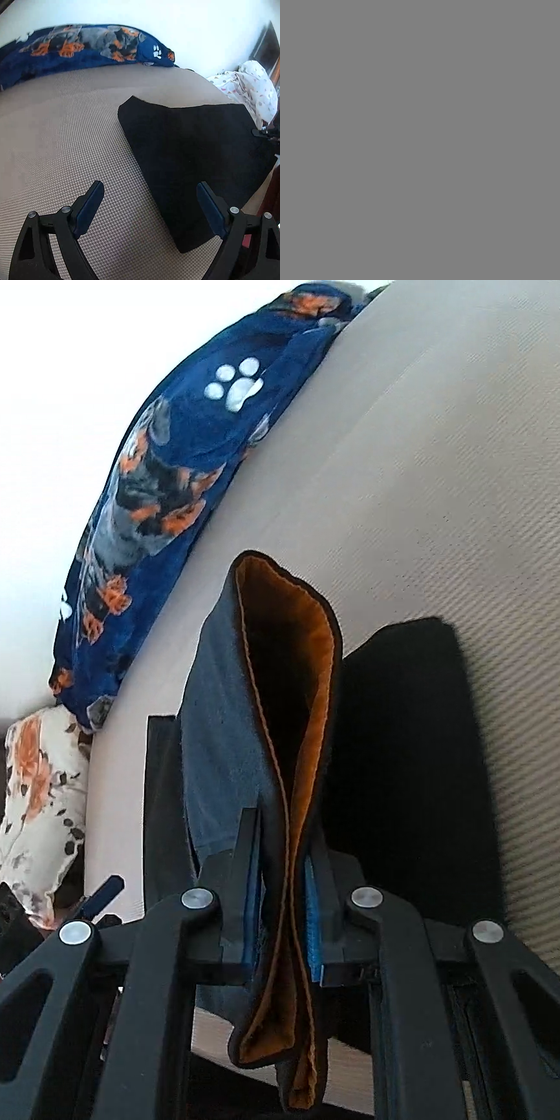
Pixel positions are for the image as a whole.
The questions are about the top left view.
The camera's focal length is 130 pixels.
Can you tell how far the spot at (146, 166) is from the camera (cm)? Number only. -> 18
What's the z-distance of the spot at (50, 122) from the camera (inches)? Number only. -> 8
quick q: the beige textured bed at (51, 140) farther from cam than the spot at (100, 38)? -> no
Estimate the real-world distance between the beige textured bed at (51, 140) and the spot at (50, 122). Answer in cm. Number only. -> 4
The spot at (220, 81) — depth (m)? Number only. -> 0.77
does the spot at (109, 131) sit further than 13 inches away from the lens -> no
